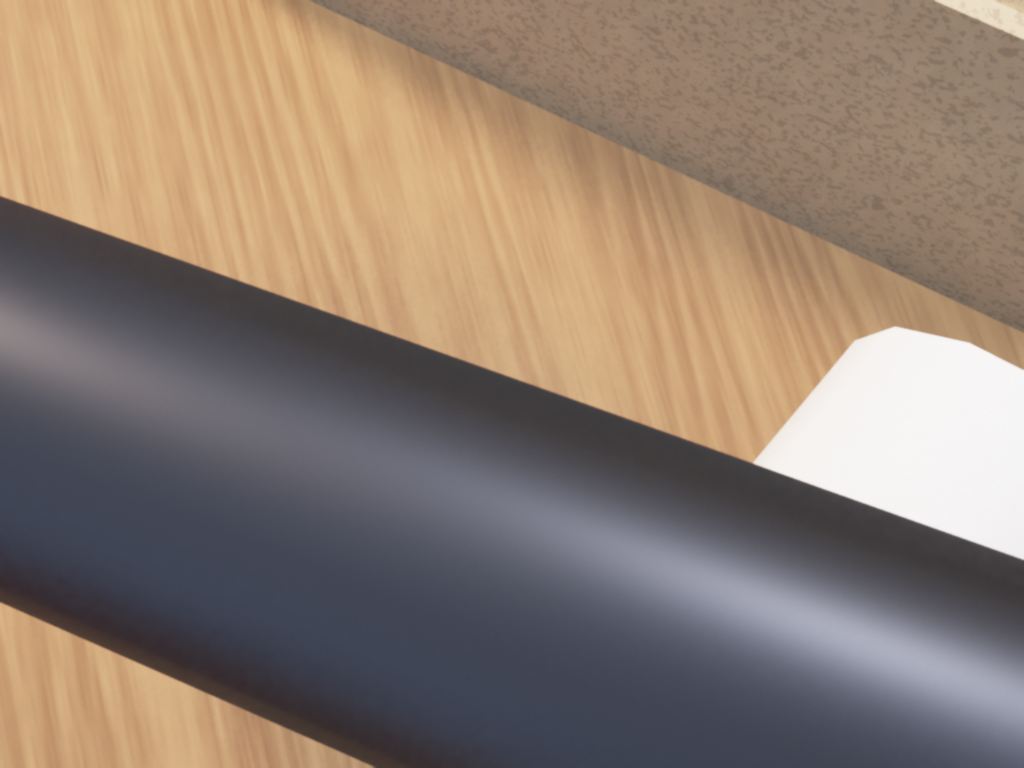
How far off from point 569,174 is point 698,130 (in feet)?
0.200

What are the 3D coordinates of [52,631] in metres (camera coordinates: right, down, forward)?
(-0.165, 0.089, 0.500)

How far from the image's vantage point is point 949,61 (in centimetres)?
39.6

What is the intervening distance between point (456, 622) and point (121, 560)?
0.063 m

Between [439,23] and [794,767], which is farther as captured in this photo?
[439,23]

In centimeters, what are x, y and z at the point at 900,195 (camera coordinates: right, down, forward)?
(13.3, -6.5, 47.8)

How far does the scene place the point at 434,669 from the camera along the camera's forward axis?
0.754 feet

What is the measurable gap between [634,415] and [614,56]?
13.1cm

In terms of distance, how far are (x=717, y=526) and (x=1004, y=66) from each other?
0.217 meters

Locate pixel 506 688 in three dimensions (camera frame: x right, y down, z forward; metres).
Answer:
(-0.001, 0.050, 0.227)

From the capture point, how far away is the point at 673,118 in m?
0.507

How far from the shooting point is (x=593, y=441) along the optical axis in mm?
243

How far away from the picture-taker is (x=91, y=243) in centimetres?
27.5

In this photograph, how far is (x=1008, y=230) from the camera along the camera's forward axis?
464 mm

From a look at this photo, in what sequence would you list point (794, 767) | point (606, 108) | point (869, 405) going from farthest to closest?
point (606, 108) → point (869, 405) → point (794, 767)

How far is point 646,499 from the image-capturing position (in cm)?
23.3

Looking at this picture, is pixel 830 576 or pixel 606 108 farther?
pixel 606 108

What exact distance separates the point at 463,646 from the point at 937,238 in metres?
0.323

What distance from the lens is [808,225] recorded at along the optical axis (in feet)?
1.747

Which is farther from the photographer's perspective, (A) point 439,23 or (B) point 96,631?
(A) point 439,23

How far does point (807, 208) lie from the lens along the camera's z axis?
52.0 cm

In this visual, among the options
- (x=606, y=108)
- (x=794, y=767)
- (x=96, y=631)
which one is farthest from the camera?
(x=606, y=108)

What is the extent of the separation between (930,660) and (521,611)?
0.064 m
